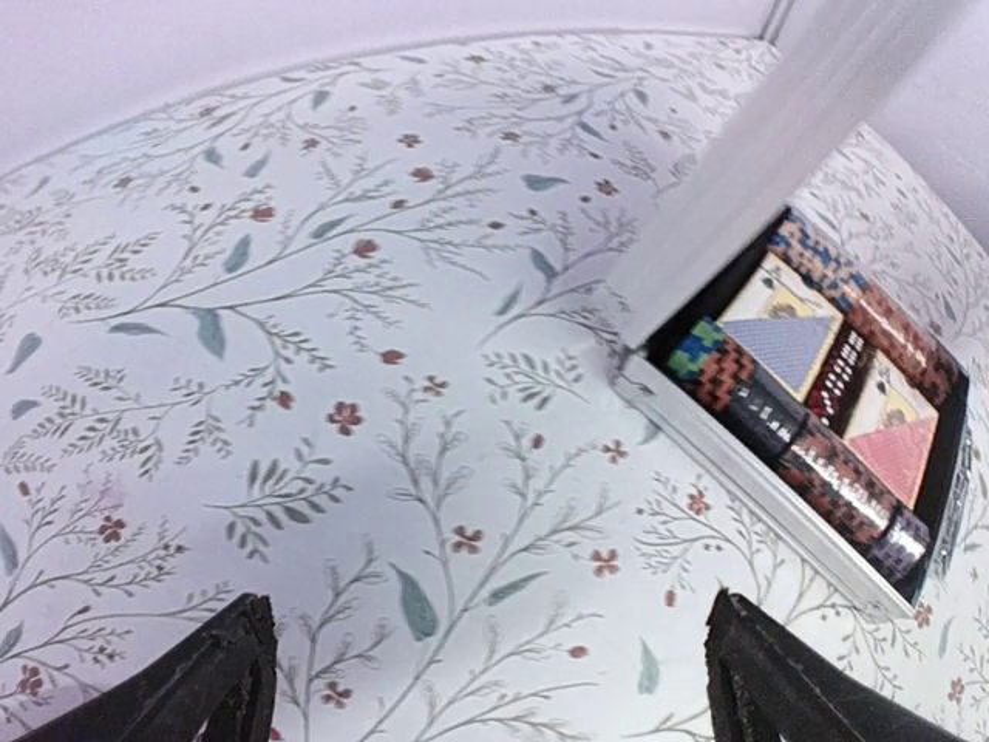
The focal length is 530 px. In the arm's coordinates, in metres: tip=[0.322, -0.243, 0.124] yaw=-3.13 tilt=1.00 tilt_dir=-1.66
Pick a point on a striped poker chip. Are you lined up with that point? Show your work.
Striped poker chip: at (904, 544)
Where the gripper would land if it went straight down: (450, 642)
Gap right in the picture ≈ 0.216 m
Gap up in the picture ≈ 0.019 m
Picture right, in the arm's axes = (cos(yaw), sin(yaw)) = (cos(-3.13), sin(-3.13)) = (-1.000, -0.012)
Picture up, in the arm's axes = (-sin(yaw), cos(yaw)) = (0.012, -1.000)
Move = gap right * picture right + gap up * picture up = 0.216 * (-1.000, -0.012) + 0.019 * (0.012, -1.000) = (-0.216, -0.022) m
New position = tip + move = (0.322, -0.243) + (-0.216, -0.022) = (0.106, -0.265) m
Distance to move = sqrt((-0.216)^2 + (-0.022)^2) = 0.217 m
Lined up (within 0.02 m)? 0.217 >= 0.02, so no
